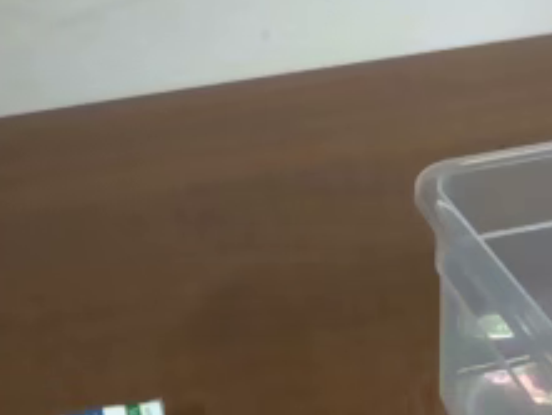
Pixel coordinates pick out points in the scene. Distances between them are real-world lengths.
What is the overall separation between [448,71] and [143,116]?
0.754ft

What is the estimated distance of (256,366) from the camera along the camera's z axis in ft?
1.18

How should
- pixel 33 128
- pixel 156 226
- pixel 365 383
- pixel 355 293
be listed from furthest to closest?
pixel 33 128
pixel 156 226
pixel 355 293
pixel 365 383

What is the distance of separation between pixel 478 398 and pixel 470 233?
74 millimetres

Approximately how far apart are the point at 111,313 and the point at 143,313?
16 millimetres

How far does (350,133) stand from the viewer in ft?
1.78

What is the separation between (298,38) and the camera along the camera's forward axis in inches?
24.43

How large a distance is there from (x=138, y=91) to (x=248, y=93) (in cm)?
8.3

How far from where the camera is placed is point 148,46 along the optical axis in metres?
0.59

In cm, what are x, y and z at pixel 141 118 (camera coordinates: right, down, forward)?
(-9.8, -6.4, 57.8)

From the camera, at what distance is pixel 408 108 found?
1.881 ft

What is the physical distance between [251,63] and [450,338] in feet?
1.18

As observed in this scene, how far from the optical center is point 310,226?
45.2 cm

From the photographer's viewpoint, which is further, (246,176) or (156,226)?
(246,176)

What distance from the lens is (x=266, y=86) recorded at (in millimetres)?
615

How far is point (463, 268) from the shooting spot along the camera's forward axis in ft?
0.88

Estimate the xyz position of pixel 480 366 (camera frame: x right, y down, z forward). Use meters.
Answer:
(0.069, 0.054, 0.290)

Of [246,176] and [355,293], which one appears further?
[246,176]

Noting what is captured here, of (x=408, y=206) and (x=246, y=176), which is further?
(x=246, y=176)

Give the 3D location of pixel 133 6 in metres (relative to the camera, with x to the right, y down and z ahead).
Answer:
(-0.103, -0.145, 0.575)

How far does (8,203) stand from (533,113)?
0.34 meters

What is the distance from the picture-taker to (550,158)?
0.31 m

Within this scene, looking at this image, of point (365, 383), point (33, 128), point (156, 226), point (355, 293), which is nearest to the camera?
point (365, 383)
